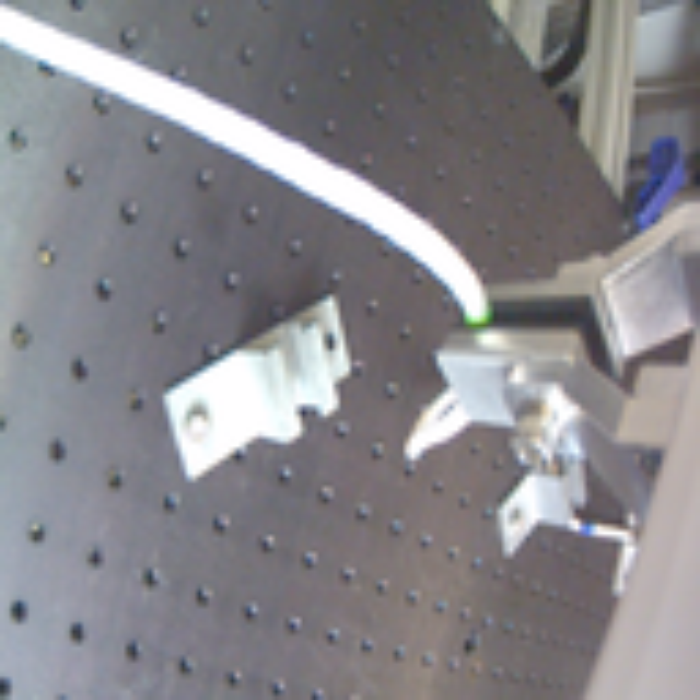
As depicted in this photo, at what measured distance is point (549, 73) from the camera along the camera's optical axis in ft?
3.362

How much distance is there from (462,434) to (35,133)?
0.246m

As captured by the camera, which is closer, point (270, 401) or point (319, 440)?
point (270, 401)

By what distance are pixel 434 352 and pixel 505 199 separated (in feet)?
0.322

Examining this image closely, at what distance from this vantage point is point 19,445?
0.599 ft

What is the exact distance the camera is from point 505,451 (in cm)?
34.9

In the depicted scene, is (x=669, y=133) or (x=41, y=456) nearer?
(x=41, y=456)

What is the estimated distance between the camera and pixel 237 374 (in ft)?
0.768

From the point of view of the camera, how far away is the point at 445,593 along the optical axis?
31.6cm

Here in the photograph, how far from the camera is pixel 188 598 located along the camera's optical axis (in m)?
0.222

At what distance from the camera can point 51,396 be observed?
190mm

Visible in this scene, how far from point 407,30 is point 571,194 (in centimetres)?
17.6

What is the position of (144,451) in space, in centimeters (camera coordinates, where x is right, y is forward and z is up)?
(-7.8, 21.2, -3.0)

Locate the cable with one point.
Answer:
[303, 150]

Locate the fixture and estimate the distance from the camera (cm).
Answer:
(254,391), 23.5 cm

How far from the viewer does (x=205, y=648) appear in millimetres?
226

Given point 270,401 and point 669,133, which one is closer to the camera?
point 270,401

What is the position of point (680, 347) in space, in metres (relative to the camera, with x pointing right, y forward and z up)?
(0.375, 0.571, 0.001)

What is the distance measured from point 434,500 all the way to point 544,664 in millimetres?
165
